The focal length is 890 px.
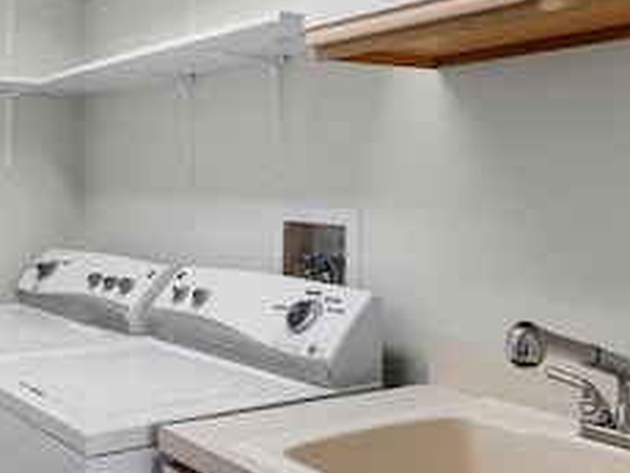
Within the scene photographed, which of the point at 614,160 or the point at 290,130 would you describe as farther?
the point at 290,130

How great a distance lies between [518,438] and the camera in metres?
1.56

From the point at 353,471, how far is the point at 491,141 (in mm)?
677

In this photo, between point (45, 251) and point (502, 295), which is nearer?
point (502, 295)

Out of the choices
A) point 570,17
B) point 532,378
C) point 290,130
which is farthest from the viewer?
point 290,130

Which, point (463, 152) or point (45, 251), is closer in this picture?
point (463, 152)

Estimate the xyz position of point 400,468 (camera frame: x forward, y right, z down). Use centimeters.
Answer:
(157, 14, 39)

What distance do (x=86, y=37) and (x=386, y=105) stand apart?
1550mm

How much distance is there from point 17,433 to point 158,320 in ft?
2.25

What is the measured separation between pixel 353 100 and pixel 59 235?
4.81 ft

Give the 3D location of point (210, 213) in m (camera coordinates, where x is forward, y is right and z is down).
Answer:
(2.48, -0.30, -0.07)

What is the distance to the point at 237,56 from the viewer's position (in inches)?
87.0

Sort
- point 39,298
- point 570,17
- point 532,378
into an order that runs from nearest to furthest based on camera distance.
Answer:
1. point 570,17
2. point 532,378
3. point 39,298

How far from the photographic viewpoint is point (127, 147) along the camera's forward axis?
2855 mm

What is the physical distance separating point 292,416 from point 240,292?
54 cm

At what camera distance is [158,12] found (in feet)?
8.87

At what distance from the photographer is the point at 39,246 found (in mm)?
3026

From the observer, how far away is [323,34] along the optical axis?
64.9 inches

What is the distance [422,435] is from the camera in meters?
1.59

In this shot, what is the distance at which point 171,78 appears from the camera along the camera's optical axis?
8.46 feet

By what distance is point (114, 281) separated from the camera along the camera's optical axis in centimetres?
247

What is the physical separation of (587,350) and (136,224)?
1711mm

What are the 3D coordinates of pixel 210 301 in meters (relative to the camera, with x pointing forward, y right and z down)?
(2.11, -0.25, 0.15)
